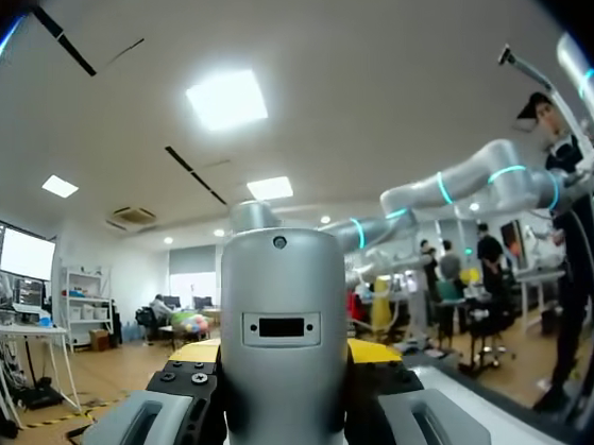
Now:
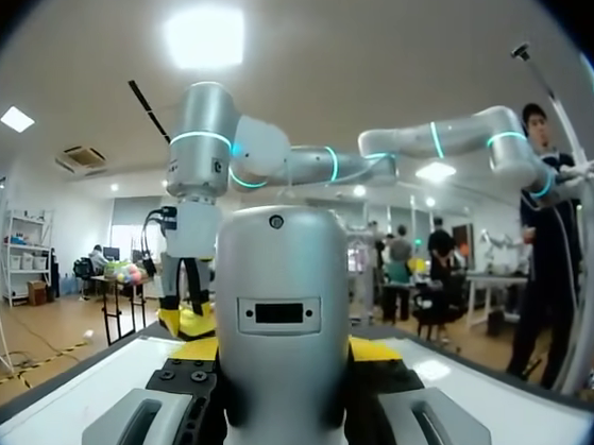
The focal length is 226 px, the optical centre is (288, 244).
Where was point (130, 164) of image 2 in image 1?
[180, 218]
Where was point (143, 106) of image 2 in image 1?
[184, 167]
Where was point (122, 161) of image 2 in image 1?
[172, 217]
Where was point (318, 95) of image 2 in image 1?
[344, 131]
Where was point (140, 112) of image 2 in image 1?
[182, 172]
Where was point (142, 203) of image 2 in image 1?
[197, 252]
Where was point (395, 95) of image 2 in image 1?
[415, 114]
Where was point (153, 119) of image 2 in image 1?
[196, 177]
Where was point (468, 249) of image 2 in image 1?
[518, 246]
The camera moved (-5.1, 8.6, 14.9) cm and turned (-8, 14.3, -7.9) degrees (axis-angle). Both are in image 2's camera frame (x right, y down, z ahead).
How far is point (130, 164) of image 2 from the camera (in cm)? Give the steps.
In image 1: (180, 218)
Lens distortion: too large to triangulate
Estimated depth ≈ 314.5 cm
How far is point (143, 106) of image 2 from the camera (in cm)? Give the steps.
In image 1: (184, 167)
Lens distortion: too large to triangulate
Estimated depth ≈ 182.6 cm
